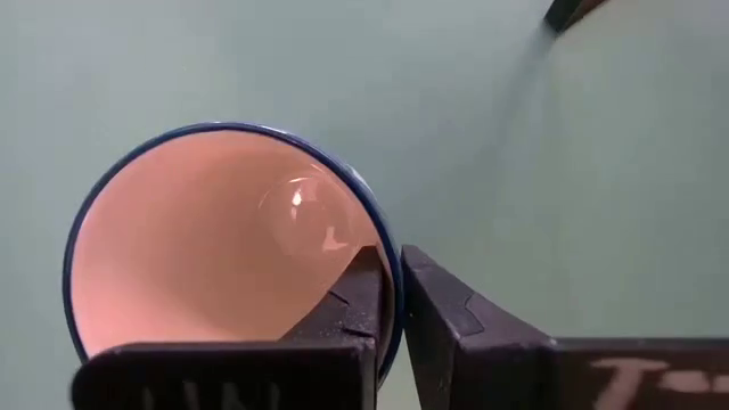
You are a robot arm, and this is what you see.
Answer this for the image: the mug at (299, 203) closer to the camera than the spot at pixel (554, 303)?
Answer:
yes
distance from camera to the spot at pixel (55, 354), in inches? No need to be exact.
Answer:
9 inches
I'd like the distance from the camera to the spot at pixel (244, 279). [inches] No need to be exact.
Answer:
5 inches
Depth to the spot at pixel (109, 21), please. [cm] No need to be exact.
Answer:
23 centimetres
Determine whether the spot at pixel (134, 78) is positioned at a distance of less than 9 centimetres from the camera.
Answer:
no
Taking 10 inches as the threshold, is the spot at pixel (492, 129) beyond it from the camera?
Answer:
no
